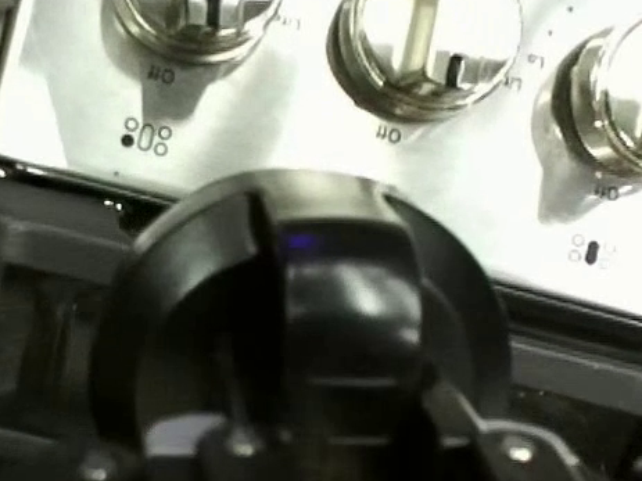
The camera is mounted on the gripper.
Input: Tell me: the surface at (179,68) or the surface at (427,275), which is nearer the camera? Answer in a sentence.
Output: Between the surface at (427,275) and the surface at (179,68), the nearer to the camera turns out to be the surface at (427,275).
Input: Tell me: the surface at (426,121) or the blk lid near (214,279), which is nearer the camera? Answer in a sentence.
Output: Between the blk lid near (214,279) and the surface at (426,121), the nearer to the camera turns out to be the blk lid near (214,279).
Input: Tell me: the surface at (621,376) or the surface at (151,232), which is nearer the camera? Answer in a sentence.
Output: Between the surface at (151,232) and the surface at (621,376), the nearer to the camera turns out to be the surface at (151,232).
Input: Tell me: the surface at (563,374) or the surface at (492,459), which is nearer the camera? Answer in a sentence.
Output: Between the surface at (492,459) and the surface at (563,374), the nearer to the camera turns out to be the surface at (492,459).
Input: Could you tell me how far apart the surface at (563,374) and the blk lid near (214,279) really are, in metres? Answer in a sentence.
Output: The Euclidean distance from the surface at (563,374) to the blk lid near (214,279) measures 0.171 m.
Input: Can you measure the surface at (179,68) to the surface at (492,459), in metres? Answer in a sentence.
Output: The estimated distance from the surface at (492,459) to the surface at (179,68) is 0.200 m.
